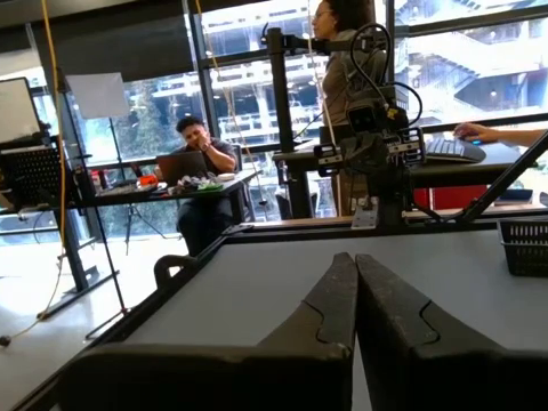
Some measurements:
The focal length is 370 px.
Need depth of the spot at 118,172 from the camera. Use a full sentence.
From where the picture was taken, the spot at 118,172 is about 9.7 feet away.
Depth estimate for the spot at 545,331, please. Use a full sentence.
The range from the camera to the spot at 545,331 is 1.2 feet.
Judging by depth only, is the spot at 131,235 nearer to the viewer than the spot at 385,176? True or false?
false
